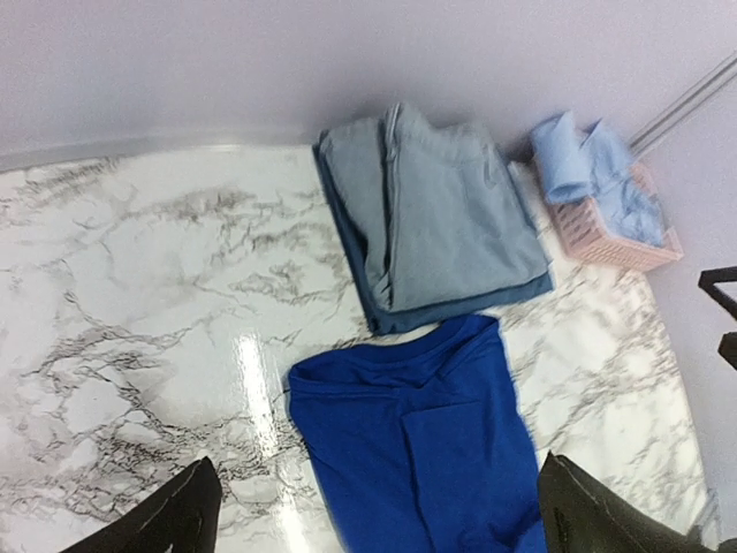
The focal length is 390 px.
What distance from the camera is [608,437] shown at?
430 millimetres

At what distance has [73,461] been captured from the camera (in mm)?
215

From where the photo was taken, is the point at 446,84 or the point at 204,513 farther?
the point at 446,84

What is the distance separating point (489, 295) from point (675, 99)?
0.58 metres

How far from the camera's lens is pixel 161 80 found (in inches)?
11.69

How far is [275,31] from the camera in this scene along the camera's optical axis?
0.29 meters

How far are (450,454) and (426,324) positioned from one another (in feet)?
0.42

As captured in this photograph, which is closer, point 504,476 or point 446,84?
point 504,476

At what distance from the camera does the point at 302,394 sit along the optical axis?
301 mm

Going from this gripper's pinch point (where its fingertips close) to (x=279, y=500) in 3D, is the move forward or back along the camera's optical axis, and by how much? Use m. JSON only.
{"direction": "forward", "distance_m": 0.177}

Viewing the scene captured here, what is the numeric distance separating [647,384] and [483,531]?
0.40 m

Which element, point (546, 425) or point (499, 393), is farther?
point (546, 425)

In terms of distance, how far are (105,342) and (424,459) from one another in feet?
0.94

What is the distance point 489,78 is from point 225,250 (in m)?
0.37

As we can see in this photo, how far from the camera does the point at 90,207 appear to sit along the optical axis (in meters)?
0.30

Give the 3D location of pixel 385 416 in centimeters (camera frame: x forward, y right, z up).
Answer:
(31.8, 0.8, -11.2)

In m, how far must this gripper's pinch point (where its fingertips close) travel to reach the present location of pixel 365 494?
0.23

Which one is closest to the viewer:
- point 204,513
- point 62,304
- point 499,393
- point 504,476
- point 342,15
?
point 204,513

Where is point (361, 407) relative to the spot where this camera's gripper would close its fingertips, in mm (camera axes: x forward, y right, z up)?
(220, -13, -49)

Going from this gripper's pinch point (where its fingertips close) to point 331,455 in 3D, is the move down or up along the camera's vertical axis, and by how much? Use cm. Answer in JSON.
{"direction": "down", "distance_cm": 8.3}

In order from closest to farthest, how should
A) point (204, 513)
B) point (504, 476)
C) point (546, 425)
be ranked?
point (204, 513) → point (504, 476) → point (546, 425)

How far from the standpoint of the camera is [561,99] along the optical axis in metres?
0.48

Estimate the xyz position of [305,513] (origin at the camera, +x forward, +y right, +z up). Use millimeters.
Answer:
(274, -57, -185)

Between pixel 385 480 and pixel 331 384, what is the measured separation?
94 mm

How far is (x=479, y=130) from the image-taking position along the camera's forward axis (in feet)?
1.52

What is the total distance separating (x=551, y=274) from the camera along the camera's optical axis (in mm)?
465

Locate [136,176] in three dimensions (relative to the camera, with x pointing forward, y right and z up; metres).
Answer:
(0.326, -0.238, 0.107)
